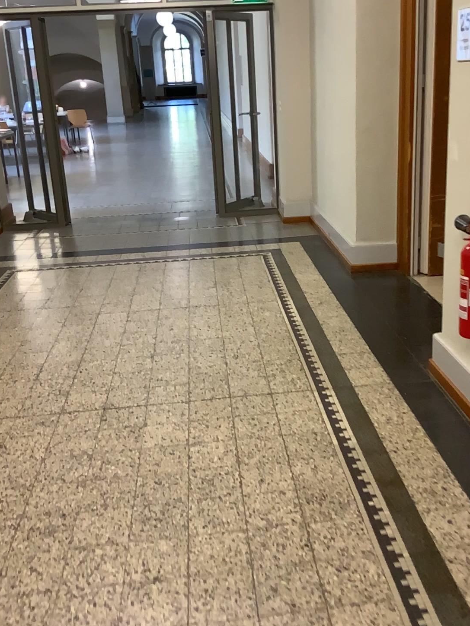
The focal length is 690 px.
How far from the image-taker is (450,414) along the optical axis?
10.1 feet

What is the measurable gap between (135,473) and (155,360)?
1133 mm

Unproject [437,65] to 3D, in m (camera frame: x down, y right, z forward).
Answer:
(-1.63, 1.33, 4.40)

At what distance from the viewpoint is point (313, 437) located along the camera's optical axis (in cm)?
298

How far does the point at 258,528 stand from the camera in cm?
244

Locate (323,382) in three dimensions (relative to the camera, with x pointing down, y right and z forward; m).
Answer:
(0.35, 0.45, 3.48)

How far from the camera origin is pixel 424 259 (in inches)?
184

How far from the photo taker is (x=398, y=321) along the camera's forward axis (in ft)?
13.7

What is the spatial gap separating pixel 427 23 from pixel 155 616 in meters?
4.00

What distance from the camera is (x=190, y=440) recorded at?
3021 mm

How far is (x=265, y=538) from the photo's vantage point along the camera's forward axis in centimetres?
239

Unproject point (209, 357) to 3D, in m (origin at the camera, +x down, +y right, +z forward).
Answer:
(0.24, -0.14, 3.88)

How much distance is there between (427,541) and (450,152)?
1687 mm

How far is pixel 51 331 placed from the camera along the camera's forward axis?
4374 mm

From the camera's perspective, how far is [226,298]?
480 cm

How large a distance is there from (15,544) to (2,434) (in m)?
0.82
